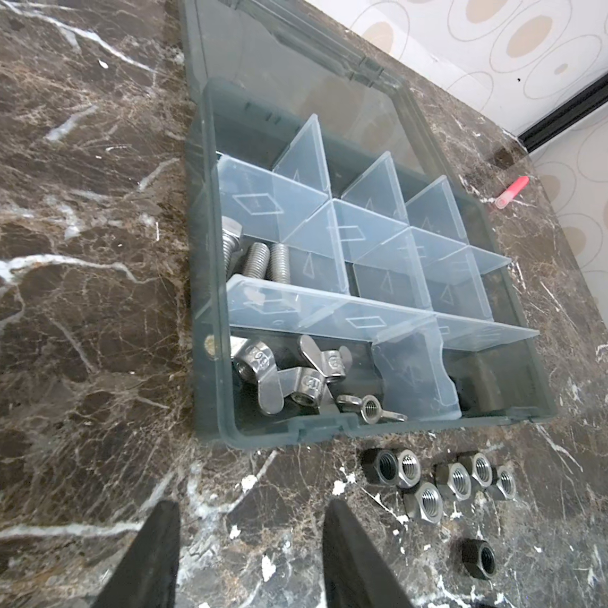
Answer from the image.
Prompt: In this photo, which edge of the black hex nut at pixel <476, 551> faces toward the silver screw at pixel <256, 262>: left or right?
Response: Left

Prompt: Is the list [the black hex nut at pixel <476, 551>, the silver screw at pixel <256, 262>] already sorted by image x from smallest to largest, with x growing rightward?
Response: No

